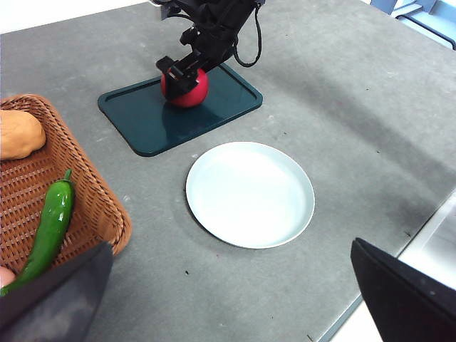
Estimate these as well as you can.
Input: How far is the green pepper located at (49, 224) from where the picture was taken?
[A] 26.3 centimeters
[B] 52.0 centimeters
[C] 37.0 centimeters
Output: [C]
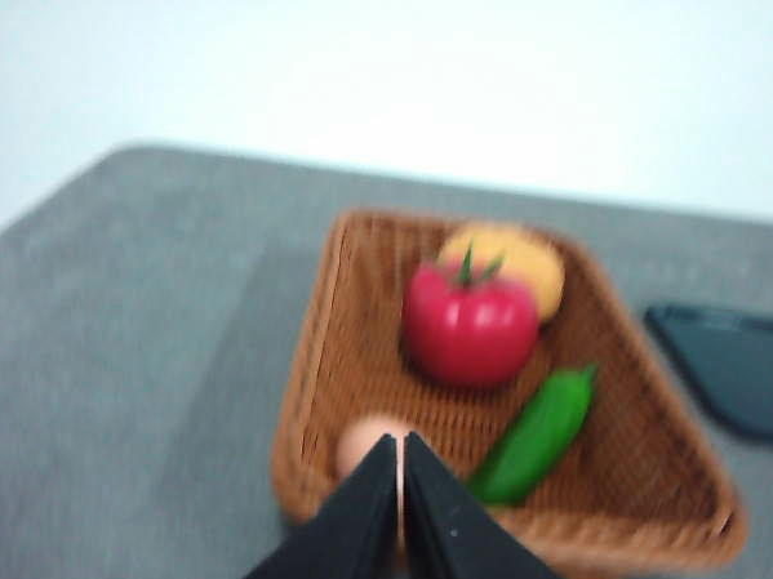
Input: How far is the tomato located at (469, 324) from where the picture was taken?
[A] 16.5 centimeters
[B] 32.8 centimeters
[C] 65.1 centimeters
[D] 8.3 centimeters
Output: [B]
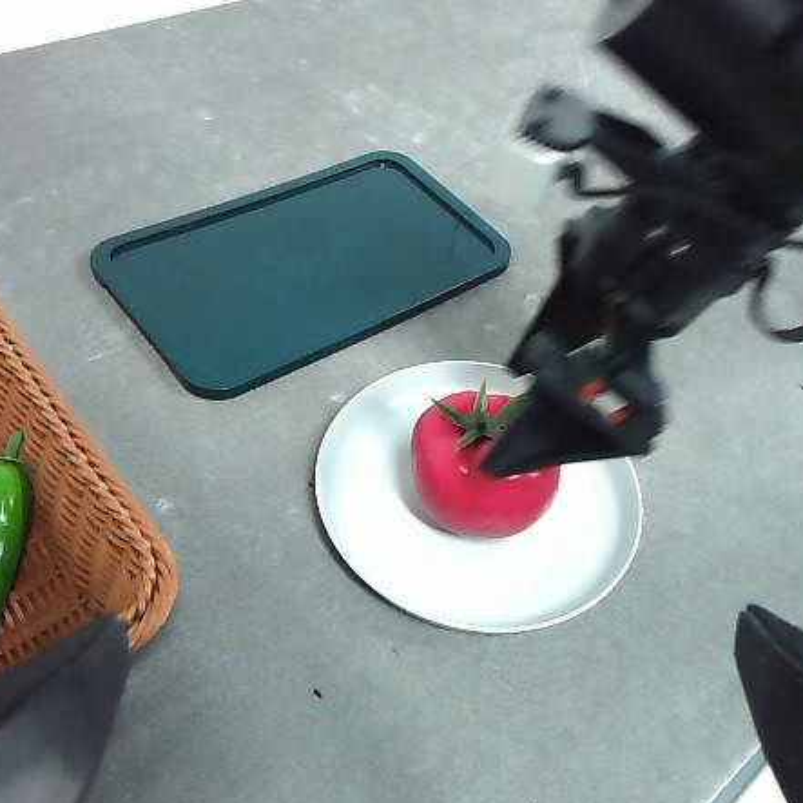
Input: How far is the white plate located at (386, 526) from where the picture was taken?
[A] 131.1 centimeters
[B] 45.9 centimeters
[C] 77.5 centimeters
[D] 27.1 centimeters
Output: [B]
